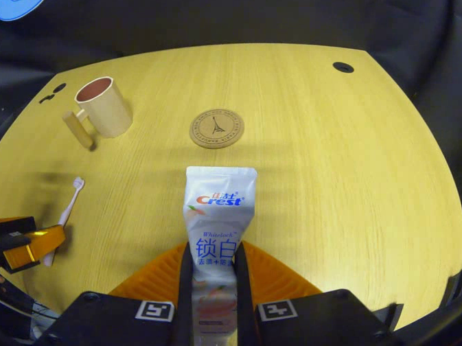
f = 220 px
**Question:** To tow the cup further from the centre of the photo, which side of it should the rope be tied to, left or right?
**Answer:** Left

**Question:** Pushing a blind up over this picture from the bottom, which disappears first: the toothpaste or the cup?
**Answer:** The toothpaste

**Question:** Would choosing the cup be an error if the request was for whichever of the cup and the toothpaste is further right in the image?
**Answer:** Yes

